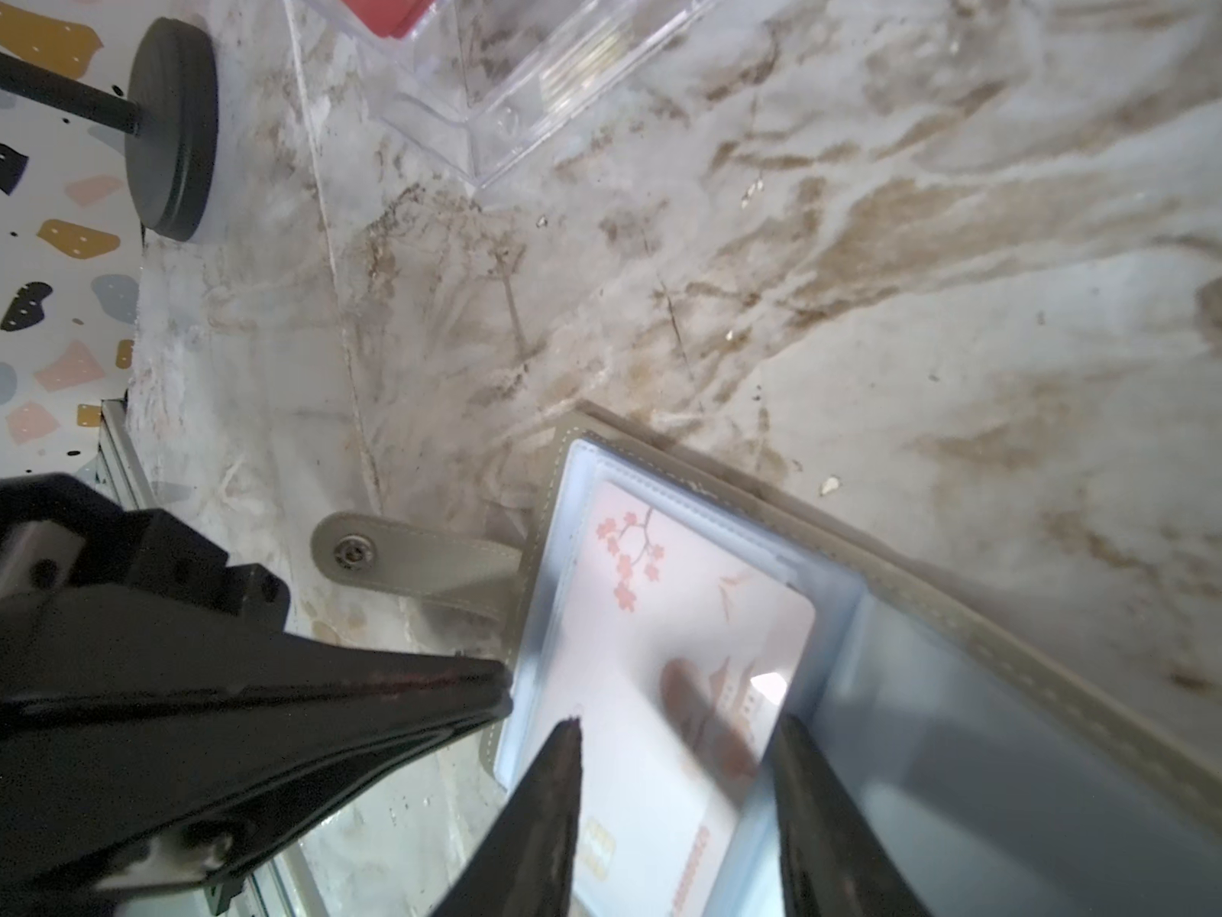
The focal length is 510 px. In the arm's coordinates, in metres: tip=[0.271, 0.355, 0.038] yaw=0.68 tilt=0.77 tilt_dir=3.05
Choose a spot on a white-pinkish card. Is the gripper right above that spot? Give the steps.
White-pinkish card: at (681, 635)
Where the gripper would land: (705, 730)
Error right in the image ≈ -0.006 m
Error up in the image ≈ 0.016 m
Image right, in the arm's axes = (cos(yaw), sin(yaw)) = (cos(0.68), sin(0.68)) = (0.778, 0.629)
Image up, in the arm's axes = (-sin(yaw), cos(yaw)) = (-0.629, 0.778)
Move = error right * image right + error up * image up = -0.006 * (0.778, 0.629) + 0.016 * (-0.629, 0.778) = (-0.015, 0.009) m
Target = tip + move = (0.271, 0.355) + (-0.015, 0.009) = (0.256, 0.364) m
Distance to move = sqrt((-0.015)^2 + 0.009^2) = 0.017 m
Lined up (within 0.02 m)? 0.017 < 0.02, so yes
